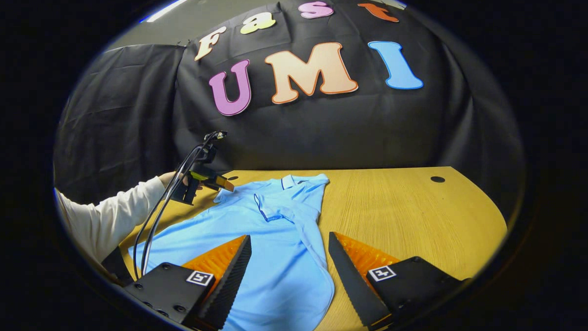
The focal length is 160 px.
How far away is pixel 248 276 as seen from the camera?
0.17 m

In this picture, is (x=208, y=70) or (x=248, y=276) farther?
(x=208, y=70)

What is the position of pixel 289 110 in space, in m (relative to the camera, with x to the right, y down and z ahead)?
(-0.018, -0.260, 0.616)

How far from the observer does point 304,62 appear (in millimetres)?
525

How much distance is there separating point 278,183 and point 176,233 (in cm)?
39.1

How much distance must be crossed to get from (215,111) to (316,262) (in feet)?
2.75

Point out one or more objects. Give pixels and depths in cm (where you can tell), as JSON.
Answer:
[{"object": "white sleeve", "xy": [106, 221]}, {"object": "table", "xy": [417, 219], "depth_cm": 23.6}, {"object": "light blue polo shirt", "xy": [264, 244], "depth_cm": 24.9}]

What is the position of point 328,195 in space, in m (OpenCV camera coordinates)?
(0.095, 0.092, 0.420)

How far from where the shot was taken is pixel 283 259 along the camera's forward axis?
20.9 centimetres

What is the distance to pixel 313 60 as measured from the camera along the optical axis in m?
0.51

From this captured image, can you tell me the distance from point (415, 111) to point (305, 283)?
70.2 centimetres

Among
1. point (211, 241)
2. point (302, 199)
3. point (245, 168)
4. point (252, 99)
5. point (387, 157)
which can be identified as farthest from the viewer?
point (245, 168)

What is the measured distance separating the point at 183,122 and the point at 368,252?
3.577 ft

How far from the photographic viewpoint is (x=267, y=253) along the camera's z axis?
0.23m

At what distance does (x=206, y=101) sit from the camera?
704 mm

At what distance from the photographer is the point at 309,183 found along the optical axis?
48.8 centimetres

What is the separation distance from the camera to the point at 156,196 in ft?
0.96

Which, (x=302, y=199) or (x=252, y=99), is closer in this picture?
(x=302, y=199)
